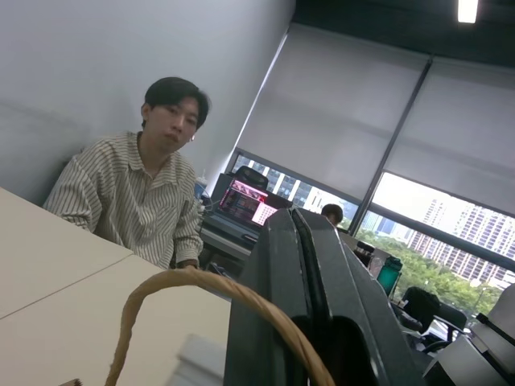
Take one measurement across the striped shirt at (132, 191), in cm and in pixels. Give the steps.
Real span ≈ 46.6 cm
Endpoints: (71, 161), (196, 223)
Apparent span = sqrt((196 - 71)^2 + (223 - 161)^2) = 140 px
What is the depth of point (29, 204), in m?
0.67
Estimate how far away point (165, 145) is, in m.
0.95
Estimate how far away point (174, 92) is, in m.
0.92
